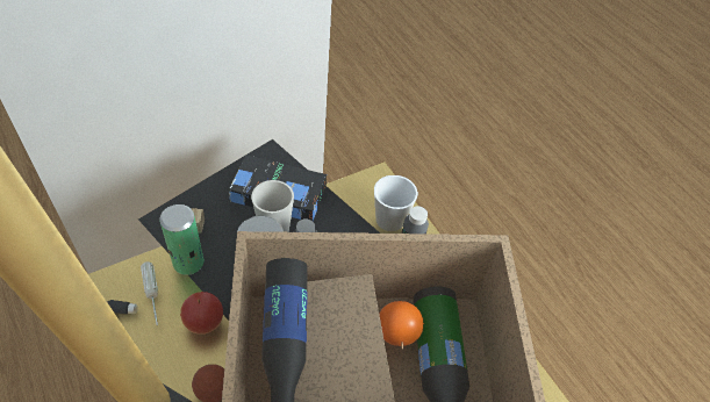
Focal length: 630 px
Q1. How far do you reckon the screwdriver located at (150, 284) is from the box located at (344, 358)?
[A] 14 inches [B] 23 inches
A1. A

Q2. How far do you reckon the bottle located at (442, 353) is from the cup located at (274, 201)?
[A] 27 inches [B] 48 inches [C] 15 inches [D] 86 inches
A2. C

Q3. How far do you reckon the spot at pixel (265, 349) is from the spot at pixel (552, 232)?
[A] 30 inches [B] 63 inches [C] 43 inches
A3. B

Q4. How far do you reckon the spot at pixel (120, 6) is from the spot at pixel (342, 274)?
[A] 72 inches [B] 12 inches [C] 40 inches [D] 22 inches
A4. D

